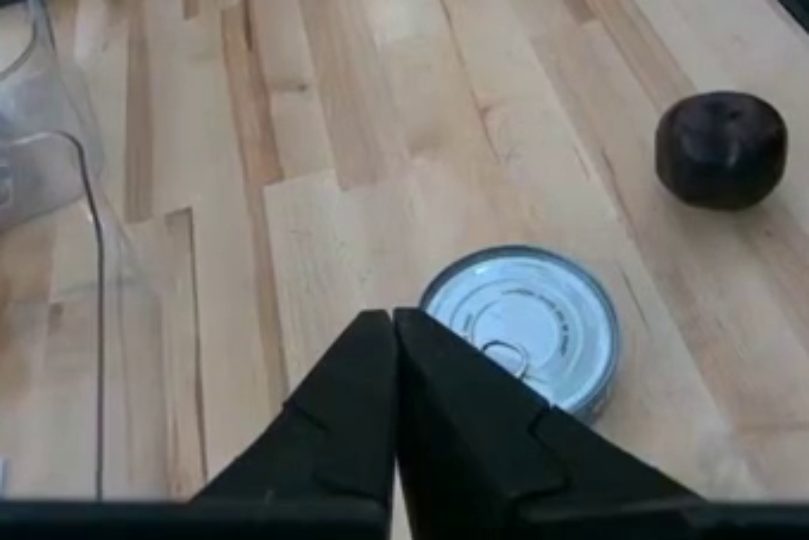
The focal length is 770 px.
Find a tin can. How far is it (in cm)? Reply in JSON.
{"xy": [515, 298], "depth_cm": 33.6}
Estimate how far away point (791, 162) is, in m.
0.377
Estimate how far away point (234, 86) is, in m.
0.512
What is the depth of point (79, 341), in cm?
41.2
